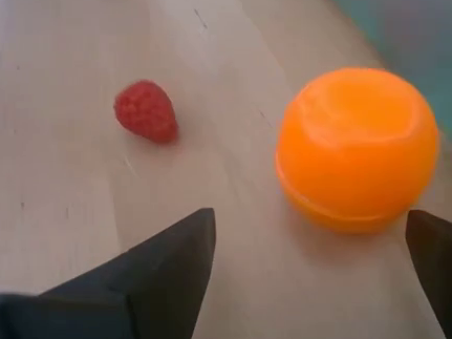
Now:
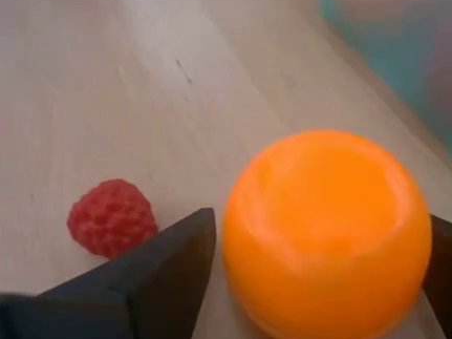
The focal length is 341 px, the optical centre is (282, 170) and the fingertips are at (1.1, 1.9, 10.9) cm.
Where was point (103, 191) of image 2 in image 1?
[138, 85]
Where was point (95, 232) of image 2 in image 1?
[133, 112]
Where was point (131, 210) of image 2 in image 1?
[157, 100]
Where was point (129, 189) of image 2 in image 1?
[156, 87]
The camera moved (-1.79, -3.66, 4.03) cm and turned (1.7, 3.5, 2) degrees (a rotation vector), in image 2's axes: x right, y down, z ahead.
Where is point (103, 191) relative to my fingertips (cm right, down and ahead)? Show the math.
Match in image 1: (138, 85)
Lens distortion: small
Corrected for the turn = (138, 85) rotated by (-1.7, -3.5, -2) degrees = (111, 99)
Shift in y = 99 - 191 = -92 px
Pixels from centre = 99 - 170 = -71 px
Depth = (focal length * move down - pixels from centre * move ahead) / shift = (341 * (-3.66) - (-71) * 4.03) / (-92) = (-1248.06 - (-286.13)) / (-92) = -961.93 / (-92) = 10.5 cm
Right of the camera = (x - centre x) * depth / focal length = (103 - 282) * 10.5 / 341 = -5.5 cm
Down from the camera = (y - centre y) * depth / focal length = (191 - 170) * 10.5 / 341 = 0.6 cm
Offset = (right, down, depth) - fingertips = (-5.5, 0.6, 10.5) - (1.1, 1.9, 10.9) = (-6.6, -1.3, -0.4) cm
Would closing now pinch that exact spot? no
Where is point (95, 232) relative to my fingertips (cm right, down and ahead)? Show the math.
Match in image 1: (133, 112)
Lens distortion: small
Corrected for the turn = (133, 112) rotated by (-1.7, -3.5, -2) degrees = (106, 127)
Shift in y = 127 - 232 = -105 px
Pixels from centre = 127 - 170 = -43 px
Depth = (focal length * move down - pixels from centre * move ahead) / shift = (341 * (-3.66) - (-43) * 4.03) / (-105) = (-1248.06 - (-173.29)) / (-105) = -1074.77 / (-105) = 10.2 cm
Right of the camera = (x - centre x) * depth / focal length = (95 - 282) * 10.2 / 341 = -5.6 cm
Down from the camera = (y - centre y) * depth / focal length = (232 - 170) * 10.2 / 341 = 1.9 cm
Offset = (right, down, depth) - fingertips = (-5.6, 1.9, 10.2) - (1.1, 1.9, 10.9) = (-6.7, 0.0, -0.7) cm
Would closing now pinch that exact spot? no
